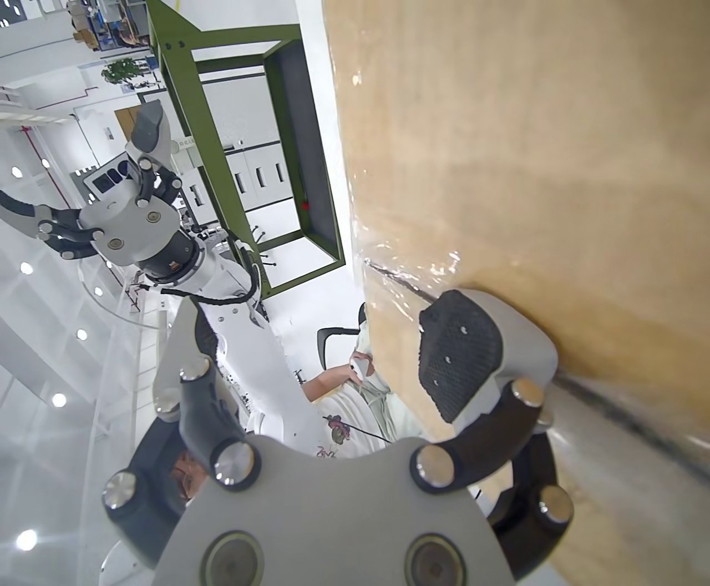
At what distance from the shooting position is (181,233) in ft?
0.880

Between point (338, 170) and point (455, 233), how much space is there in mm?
393

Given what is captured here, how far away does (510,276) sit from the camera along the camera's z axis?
7.2cm

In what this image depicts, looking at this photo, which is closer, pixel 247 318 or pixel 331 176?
pixel 247 318

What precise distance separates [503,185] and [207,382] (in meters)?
0.096

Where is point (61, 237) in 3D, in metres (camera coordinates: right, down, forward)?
(-0.225, -0.036, 0.201)

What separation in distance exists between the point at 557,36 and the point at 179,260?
30.6cm

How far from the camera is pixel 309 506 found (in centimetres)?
5.1

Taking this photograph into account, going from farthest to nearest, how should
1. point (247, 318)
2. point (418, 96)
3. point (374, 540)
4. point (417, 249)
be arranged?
point (247, 318)
point (417, 249)
point (418, 96)
point (374, 540)

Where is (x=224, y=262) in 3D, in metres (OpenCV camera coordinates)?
(-0.145, -0.024, 0.323)

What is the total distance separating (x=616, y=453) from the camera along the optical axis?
6.4 cm

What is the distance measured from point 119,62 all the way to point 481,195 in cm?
618.0

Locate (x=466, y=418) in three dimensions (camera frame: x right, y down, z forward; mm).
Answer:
(37, 40, 77)

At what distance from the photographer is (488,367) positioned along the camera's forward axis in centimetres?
7.0

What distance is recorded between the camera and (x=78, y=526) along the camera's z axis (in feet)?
9.018

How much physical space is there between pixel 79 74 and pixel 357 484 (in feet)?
22.300

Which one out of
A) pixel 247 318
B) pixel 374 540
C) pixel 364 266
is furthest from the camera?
pixel 247 318

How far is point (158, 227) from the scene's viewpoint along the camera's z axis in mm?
238

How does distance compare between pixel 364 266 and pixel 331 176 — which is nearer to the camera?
pixel 364 266

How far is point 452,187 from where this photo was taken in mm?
74

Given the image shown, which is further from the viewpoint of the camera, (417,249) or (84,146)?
(84,146)

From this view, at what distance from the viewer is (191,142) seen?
2.014 feet

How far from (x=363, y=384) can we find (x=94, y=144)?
21.374 ft
